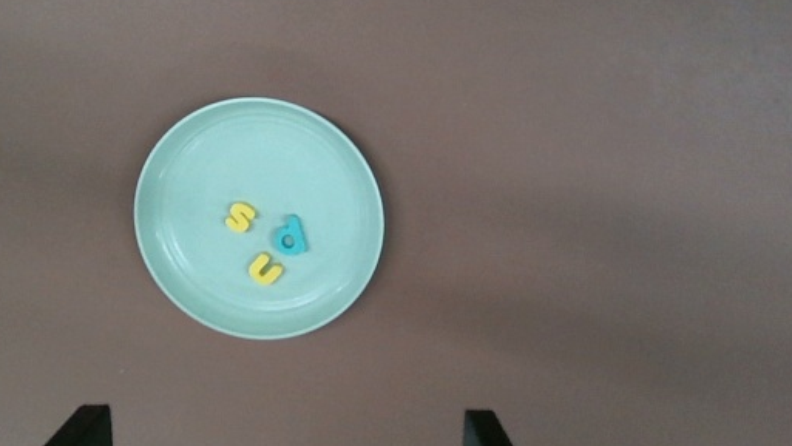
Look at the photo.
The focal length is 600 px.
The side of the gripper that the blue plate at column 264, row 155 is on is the left.
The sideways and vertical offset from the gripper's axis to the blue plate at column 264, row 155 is 4 centimeters left and 6 centimeters up.
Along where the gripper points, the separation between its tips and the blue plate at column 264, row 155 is 32 centimeters.
